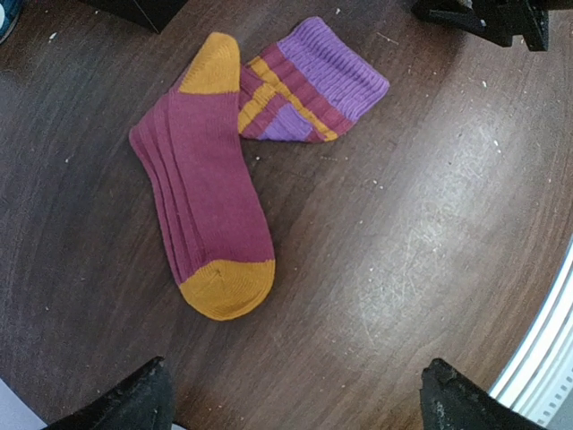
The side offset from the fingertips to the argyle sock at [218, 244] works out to 5.1 cm left.
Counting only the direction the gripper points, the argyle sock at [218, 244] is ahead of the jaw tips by 10.4 cm.
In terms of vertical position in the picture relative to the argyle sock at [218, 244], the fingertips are further down.
